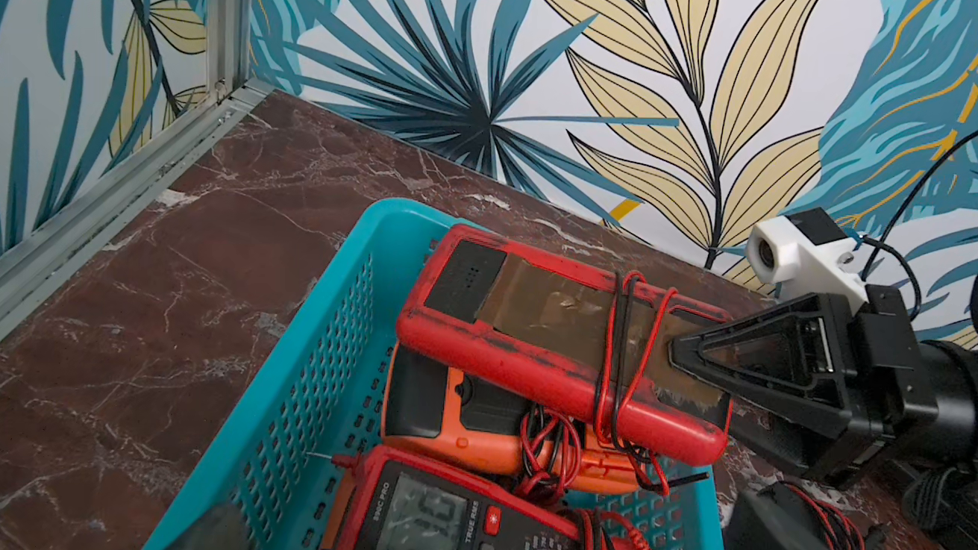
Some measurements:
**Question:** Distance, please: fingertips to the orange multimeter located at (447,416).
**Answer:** I'd put it at 21.4 centimetres.

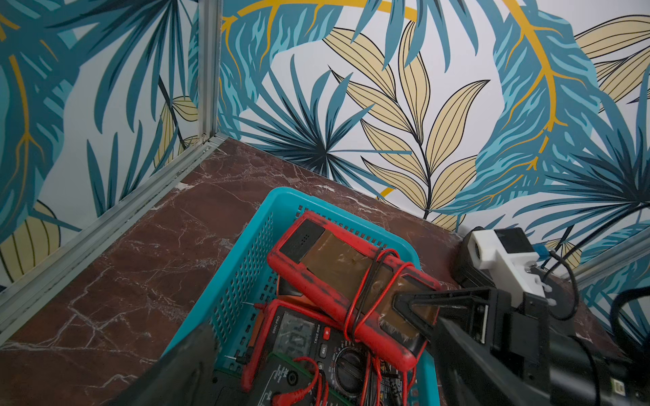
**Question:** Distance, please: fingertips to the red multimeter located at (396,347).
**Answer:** I'd put it at 14.0 centimetres.

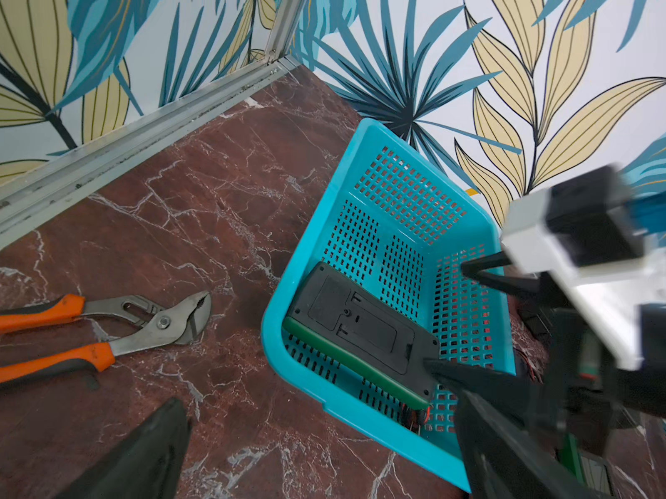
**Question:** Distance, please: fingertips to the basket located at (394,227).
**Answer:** I'd put it at 40.6 centimetres.

